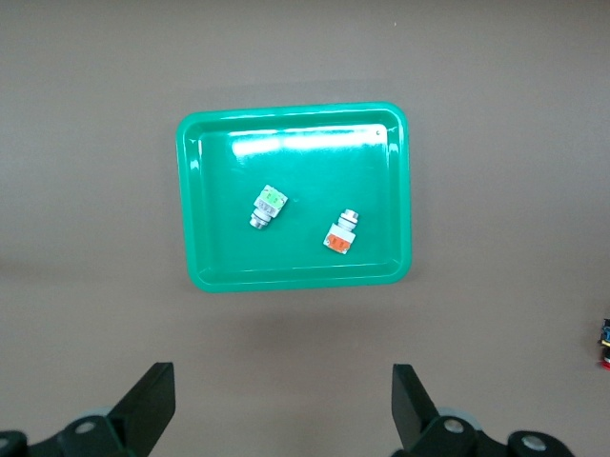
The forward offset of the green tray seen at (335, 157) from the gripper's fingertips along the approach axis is 40.3 centimetres.
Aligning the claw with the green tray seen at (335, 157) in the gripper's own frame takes 5.1 centimetres right and 14.0 centimetres up.
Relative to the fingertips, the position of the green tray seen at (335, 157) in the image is higher.
